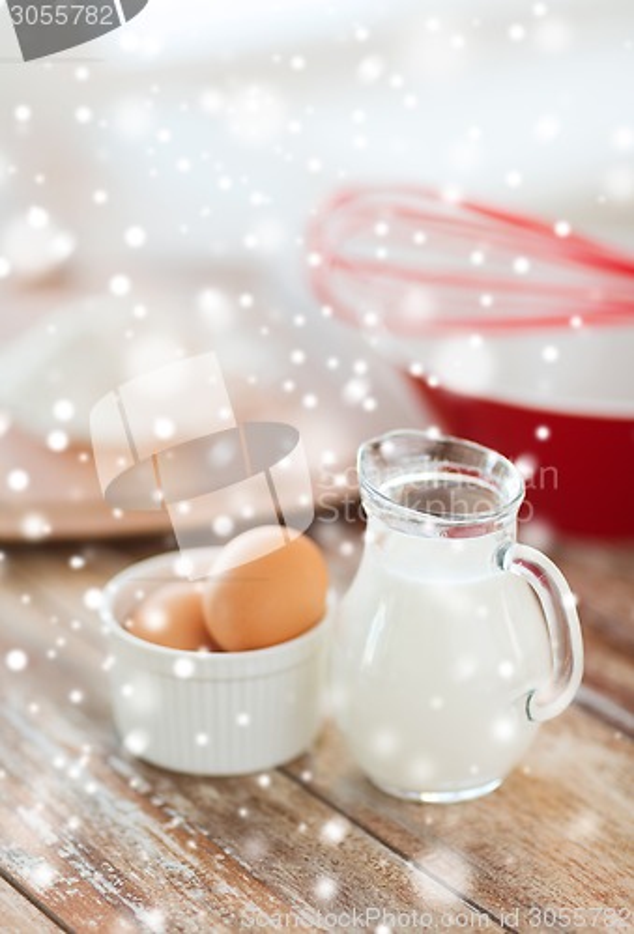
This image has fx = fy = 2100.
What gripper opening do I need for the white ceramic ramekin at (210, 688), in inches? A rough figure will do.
Something like 3in.

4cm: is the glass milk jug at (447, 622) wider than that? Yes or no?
Yes

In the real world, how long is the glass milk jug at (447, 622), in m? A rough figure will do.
Roughly 0.14m at its longest.

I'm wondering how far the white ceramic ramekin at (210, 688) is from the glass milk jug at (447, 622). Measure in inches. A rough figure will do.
Roughly 4in.

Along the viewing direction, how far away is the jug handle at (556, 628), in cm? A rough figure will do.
The camera is 80cm from the jug handle at (556, 628).

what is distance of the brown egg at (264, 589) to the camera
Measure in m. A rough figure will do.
0.81m from the camera.

